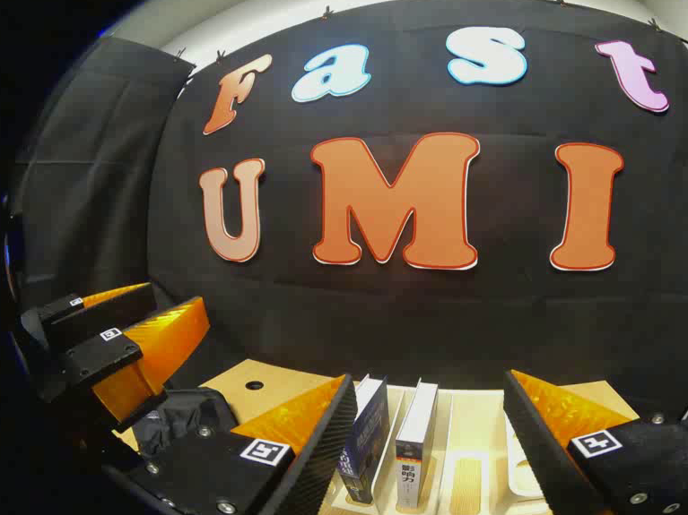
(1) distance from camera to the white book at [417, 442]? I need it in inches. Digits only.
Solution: 9.1
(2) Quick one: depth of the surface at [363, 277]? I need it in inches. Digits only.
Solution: 26.0
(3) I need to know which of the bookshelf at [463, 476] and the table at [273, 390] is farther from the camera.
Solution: table
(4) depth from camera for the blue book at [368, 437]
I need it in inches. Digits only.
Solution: 12.2
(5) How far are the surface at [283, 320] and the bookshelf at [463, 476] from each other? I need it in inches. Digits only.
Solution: 24.9
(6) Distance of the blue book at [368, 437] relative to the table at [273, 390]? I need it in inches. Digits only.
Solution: 19.8
